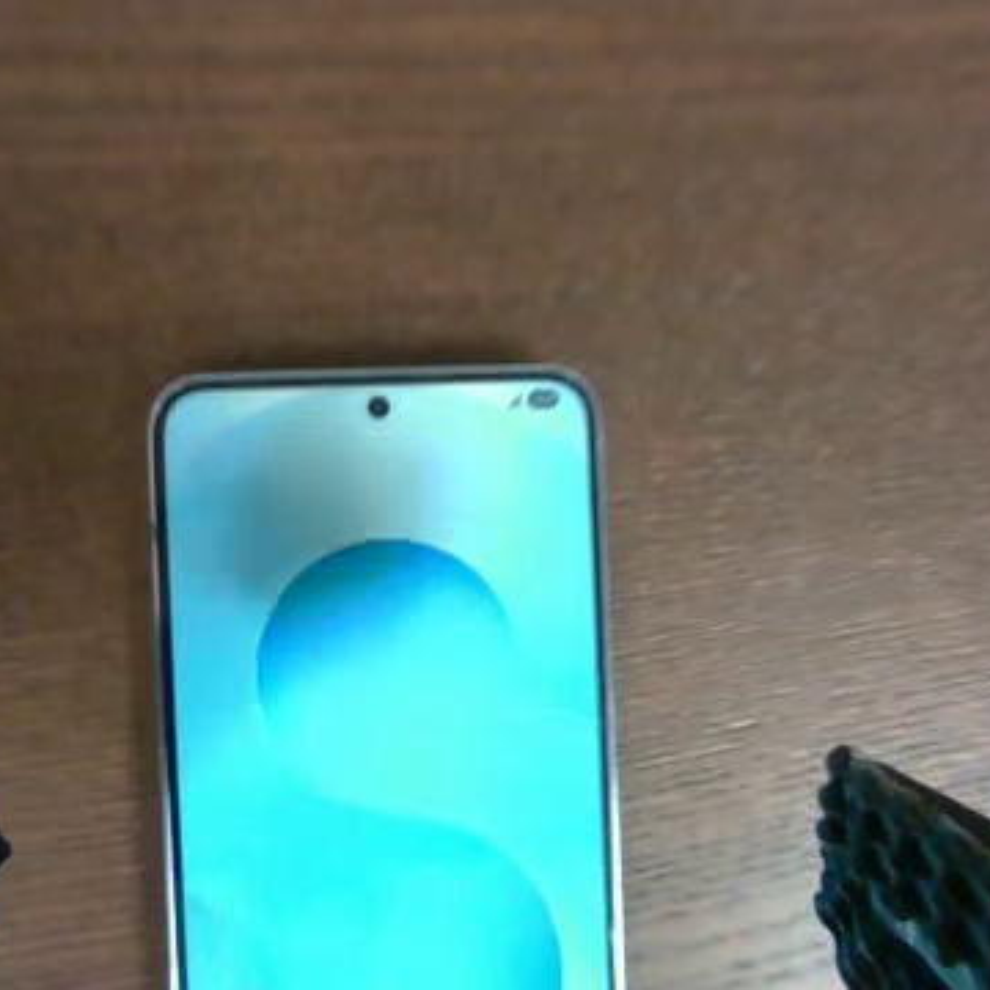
forward distance from the jaw tips along the gripper's pointing direction to the phone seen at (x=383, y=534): 2 inches.
